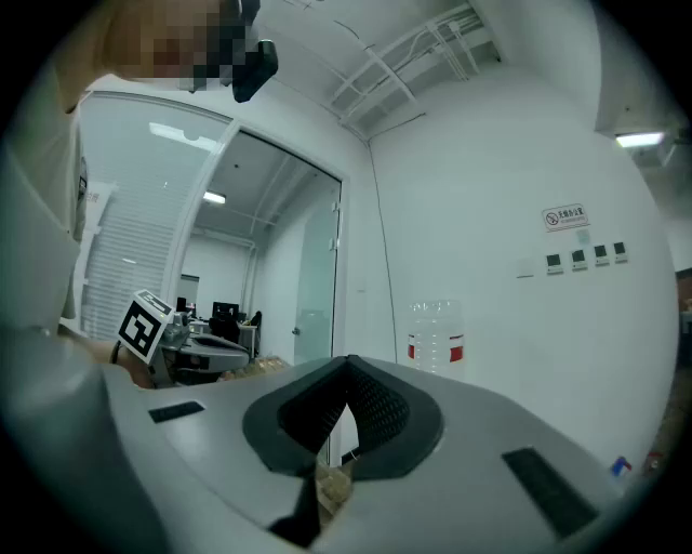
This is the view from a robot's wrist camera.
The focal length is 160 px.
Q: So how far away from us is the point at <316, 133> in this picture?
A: around 115.7 cm
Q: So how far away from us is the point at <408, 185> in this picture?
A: around 110.9 cm
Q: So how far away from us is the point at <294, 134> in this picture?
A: around 101.9 cm
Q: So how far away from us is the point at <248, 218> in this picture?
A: around 341.6 cm
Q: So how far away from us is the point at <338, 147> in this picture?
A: around 130.3 cm
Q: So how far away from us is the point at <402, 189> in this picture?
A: around 114.1 cm
